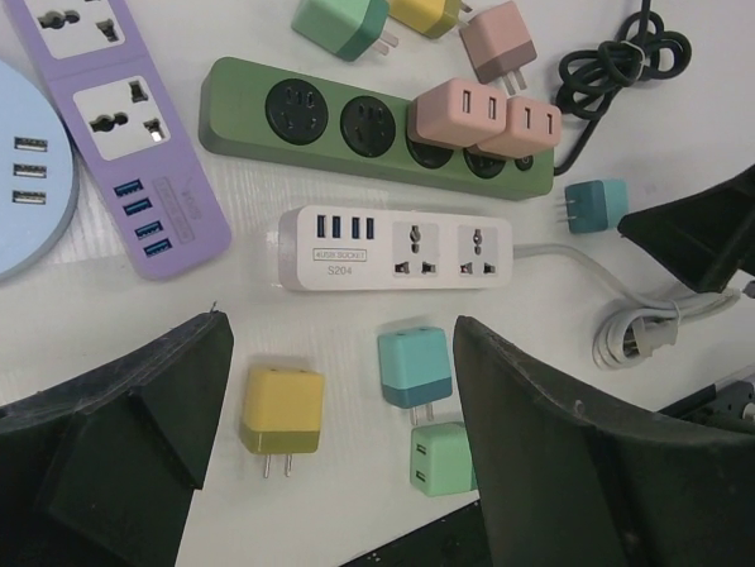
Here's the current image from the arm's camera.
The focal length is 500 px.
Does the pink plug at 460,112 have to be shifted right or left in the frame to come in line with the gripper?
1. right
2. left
2
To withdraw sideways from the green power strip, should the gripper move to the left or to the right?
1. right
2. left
1
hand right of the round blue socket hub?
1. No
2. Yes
2
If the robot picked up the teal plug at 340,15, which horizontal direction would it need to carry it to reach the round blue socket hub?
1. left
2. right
1
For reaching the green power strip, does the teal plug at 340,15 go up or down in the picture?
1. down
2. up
1
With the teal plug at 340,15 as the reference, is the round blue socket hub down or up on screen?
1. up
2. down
2
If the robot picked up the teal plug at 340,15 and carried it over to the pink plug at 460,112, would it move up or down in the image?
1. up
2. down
2
